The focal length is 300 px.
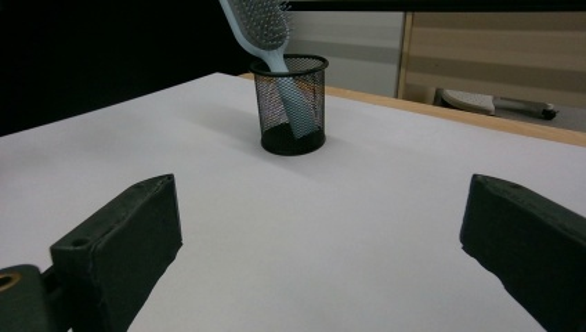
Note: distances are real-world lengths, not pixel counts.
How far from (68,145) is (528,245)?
0.506 m

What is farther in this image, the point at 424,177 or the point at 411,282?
the point at 424,177

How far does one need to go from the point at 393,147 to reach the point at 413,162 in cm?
3.9

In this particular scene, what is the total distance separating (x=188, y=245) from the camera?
24.2cm

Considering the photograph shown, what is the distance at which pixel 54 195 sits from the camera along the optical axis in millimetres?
313

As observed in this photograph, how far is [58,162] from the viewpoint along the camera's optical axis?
0.375m

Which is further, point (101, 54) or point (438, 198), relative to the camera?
point (101, 54)

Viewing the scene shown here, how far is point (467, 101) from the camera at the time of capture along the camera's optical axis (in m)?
1.749

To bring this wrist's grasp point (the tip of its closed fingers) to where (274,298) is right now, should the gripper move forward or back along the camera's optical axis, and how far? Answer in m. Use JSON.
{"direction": "forward", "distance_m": 0.085}

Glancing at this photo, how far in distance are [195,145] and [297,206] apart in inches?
7.39

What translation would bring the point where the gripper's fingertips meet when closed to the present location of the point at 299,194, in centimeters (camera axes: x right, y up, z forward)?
(-0.2, -2.1, 17.9)

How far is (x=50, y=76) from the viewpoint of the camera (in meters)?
0.796

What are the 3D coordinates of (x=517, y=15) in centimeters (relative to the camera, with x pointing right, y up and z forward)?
(82.3, 54.6, 108.9)

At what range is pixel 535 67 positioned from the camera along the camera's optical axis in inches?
44.47

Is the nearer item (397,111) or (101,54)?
(397,111)

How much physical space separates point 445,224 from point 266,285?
0.499 feet

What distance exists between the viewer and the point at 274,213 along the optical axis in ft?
0.886

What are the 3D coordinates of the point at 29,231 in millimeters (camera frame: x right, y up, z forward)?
(-236, -59, 267)

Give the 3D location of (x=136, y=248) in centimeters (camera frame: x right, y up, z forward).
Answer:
(-3.6, -1.9, 7.0)

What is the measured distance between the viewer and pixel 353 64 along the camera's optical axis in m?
1.579

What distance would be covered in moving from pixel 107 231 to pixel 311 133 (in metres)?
0.300

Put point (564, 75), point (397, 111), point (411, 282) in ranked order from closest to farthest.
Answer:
point (411, 282) → point (397, 111) → point (564, 75)

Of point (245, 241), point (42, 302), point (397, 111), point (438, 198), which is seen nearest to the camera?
point (42, 302)

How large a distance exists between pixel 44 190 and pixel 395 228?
1.192ft

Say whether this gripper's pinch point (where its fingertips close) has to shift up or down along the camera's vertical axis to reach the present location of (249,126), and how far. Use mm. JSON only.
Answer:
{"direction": "up", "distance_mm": 63}

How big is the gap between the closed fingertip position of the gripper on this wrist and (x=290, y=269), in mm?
125

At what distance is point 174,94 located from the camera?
58.7 centimetres
